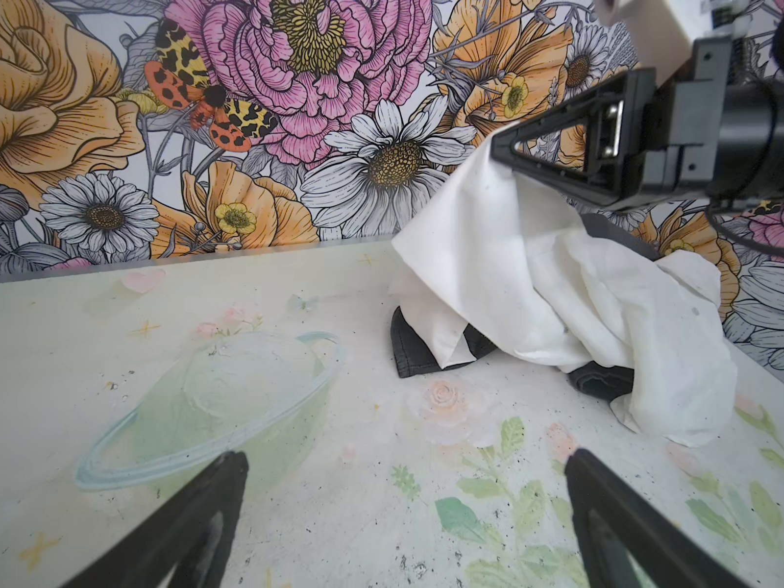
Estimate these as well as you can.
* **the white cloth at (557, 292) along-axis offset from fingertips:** 21.1 cm
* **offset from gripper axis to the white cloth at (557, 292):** right 14.5 cm / down 5.8 cm
